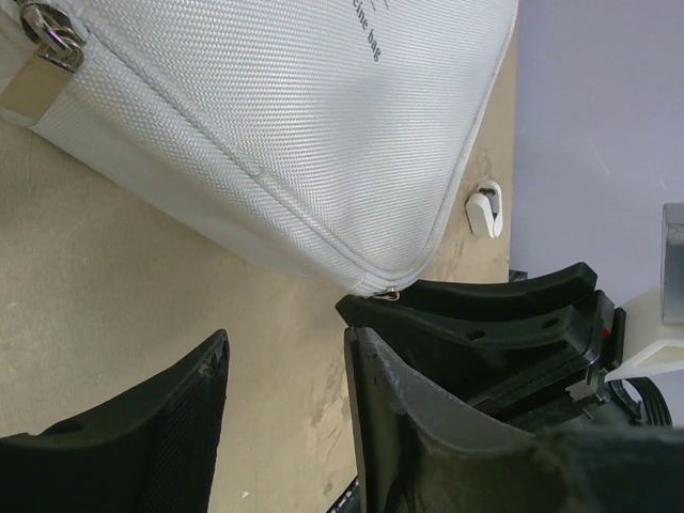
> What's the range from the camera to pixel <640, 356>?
19.6 centimetres
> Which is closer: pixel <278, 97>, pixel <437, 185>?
Pixel <278, 97>
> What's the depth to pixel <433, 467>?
6.1 centimetres
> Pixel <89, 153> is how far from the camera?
16.4 centimetres
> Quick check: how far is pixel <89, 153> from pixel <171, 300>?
9.9 centimetres
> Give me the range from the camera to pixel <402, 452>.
8.2 centimetres
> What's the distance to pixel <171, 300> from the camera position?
24.1 centimetres
